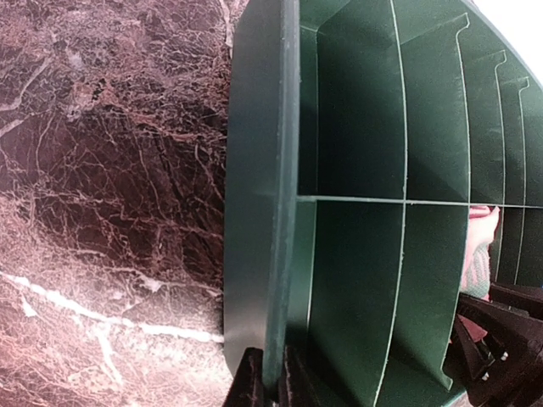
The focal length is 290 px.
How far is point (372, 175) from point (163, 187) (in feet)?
0.329

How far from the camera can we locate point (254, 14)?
10.8 centimetres

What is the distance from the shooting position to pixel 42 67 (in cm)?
10.6

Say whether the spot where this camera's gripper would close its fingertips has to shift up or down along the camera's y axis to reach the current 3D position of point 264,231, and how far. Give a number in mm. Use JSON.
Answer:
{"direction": "up", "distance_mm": 44}

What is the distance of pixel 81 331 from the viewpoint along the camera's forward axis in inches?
4.74

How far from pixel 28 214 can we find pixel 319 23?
0.199m

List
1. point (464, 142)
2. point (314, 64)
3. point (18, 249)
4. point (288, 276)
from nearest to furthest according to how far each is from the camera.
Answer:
point (288, 276) < point (18, 249) < point (464, 142) < point (314, 64)

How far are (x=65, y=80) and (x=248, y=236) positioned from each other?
0.118 metres

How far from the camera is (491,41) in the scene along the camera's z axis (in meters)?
0.132

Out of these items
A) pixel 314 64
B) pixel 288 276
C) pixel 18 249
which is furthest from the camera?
pixel 314 64

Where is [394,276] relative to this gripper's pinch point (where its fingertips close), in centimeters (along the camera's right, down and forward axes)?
(5.3, -2.1, 2.3)

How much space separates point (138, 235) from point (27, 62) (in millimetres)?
110

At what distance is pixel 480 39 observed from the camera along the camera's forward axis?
134mm

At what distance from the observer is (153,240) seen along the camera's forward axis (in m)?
0.135

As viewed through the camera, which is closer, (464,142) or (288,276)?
(288,276)

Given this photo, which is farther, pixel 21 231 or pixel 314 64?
pixel 314 64

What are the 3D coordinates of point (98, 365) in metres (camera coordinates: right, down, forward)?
(-0.090, 0.087, 0.124)

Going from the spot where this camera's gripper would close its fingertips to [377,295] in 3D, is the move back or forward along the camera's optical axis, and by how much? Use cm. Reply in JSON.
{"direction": "forward", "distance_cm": 3.1}

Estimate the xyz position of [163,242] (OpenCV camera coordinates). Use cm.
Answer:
(-5.0, 1.9, 13.7)

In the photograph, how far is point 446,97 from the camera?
0.139m

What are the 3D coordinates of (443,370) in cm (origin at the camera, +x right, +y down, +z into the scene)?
(10.9, 10.1, 13.5)

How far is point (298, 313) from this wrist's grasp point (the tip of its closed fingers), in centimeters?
7.8

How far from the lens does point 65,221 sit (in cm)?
11.7

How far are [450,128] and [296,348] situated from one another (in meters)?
0.160

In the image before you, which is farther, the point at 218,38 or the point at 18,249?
the point at 218,38

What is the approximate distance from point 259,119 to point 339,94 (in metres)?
0.079

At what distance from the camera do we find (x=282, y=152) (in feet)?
0.232
